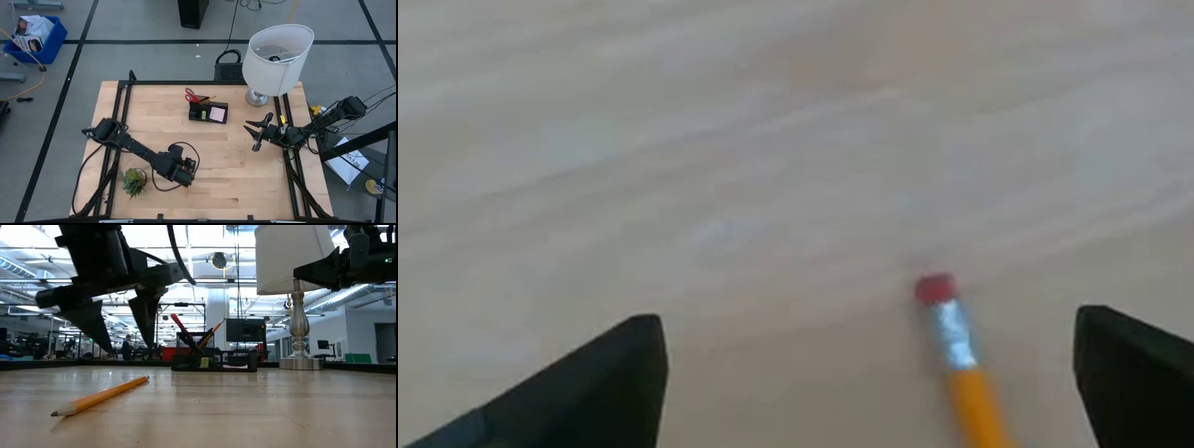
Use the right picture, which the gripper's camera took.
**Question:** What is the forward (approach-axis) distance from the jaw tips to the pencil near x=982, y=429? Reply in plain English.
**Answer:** To be level with the pencil near x=982, y=429, the gripper must still advance 1.1 inches.

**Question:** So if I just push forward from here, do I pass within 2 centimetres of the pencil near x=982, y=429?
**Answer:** Nope.

